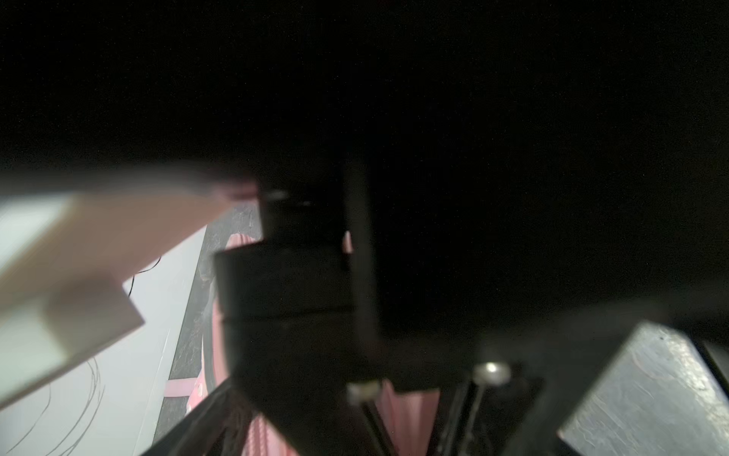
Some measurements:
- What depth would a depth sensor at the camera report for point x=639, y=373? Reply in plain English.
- 18.1 centimeters from the camera.
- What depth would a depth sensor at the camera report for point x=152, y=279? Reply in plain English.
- 55.2 centimeters from the camera.
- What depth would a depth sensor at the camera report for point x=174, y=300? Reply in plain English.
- 57.3 centimeters from the camera.
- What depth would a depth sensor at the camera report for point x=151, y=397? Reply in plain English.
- 49.1 centimeters from the camera.
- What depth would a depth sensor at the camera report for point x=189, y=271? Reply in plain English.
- 61.5 centimeters from the camera.
